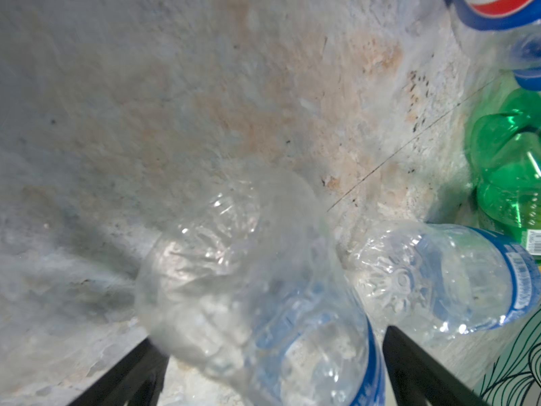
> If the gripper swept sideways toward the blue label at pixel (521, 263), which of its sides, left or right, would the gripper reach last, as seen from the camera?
right
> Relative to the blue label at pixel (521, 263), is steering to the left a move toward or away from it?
away from
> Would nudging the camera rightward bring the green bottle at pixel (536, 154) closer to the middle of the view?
yes
